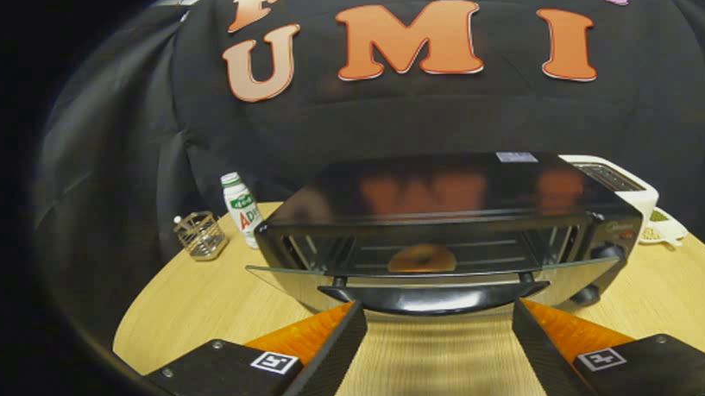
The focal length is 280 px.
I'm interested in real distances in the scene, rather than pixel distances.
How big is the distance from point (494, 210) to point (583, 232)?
82 mm

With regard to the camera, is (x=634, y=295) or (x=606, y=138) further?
(x=606, y=138)

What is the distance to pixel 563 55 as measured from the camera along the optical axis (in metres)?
0.52

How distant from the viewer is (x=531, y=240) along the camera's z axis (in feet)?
0.95

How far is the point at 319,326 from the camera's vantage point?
0.393ft

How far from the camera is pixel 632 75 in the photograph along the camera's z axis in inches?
17.04

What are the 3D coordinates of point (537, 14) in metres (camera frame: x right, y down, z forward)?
(0.433, -0.600, 0.485)

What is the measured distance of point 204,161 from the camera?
1.12 metres

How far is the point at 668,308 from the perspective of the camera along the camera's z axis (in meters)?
0.16

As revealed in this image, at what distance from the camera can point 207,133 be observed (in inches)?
41.21

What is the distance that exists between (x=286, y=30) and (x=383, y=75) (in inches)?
15.35

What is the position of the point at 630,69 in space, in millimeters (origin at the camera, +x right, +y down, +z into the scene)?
(748, -471, 429)

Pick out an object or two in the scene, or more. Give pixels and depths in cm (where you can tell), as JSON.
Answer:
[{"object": "round wooden table", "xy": [683, 294]}, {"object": "small wire basket", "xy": [200, 235]}, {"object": "toaster oven", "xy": [445, 233], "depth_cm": 20.5}, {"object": "door handle", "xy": [433, 297]}, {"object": "small dish", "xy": [664, 230], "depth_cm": 29.3}, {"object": "small white bottle", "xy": [242, 208], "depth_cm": 54.6}]

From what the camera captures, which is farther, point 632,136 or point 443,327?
point 632,136

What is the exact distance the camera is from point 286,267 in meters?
0.28

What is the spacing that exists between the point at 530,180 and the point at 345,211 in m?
0.19

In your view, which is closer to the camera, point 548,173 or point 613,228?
point 613,228

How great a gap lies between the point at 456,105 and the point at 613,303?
0.67 m
